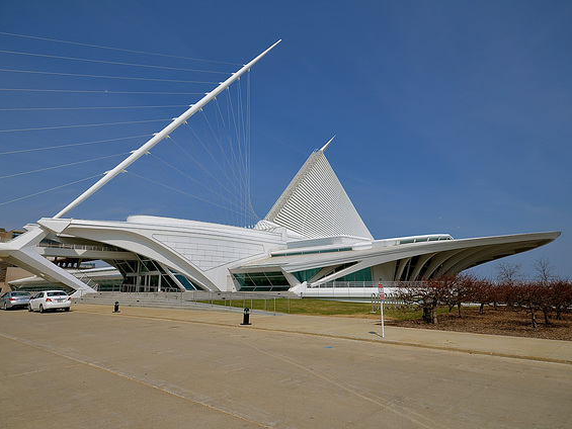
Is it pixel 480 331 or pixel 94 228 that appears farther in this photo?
pixel 94 228

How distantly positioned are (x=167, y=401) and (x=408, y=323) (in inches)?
598

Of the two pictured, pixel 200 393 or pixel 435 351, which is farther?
pixel 435 351

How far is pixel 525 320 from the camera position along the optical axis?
2002 cm

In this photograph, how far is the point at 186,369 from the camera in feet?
26.6

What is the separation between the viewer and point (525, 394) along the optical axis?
6.72 m

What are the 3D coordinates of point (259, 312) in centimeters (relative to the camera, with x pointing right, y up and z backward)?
(-170, -629, -2542)

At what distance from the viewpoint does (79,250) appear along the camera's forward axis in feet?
154

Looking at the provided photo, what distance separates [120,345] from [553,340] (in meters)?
13.8

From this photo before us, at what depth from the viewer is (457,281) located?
63.1ft

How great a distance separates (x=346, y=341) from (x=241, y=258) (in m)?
41.3

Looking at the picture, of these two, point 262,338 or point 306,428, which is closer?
point 306,428

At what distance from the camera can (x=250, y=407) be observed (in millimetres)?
5715

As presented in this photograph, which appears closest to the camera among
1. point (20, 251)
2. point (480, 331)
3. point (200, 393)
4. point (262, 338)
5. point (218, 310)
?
point (200, 393)

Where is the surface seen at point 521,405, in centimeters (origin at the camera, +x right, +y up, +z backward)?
(352, -285, -604)

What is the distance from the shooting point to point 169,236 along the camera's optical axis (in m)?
47.4

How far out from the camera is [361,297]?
3775 cm

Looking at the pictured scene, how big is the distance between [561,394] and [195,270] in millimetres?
44816

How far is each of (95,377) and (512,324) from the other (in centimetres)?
1783

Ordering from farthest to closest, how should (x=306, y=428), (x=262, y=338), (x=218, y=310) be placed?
(x=218, y=310) → (x=262, y=338) → (x=306, y=428)

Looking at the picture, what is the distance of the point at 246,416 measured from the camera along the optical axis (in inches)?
209

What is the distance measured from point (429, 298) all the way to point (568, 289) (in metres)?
7.25

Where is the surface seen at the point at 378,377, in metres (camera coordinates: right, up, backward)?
(1.77, -3.15, -7.70)
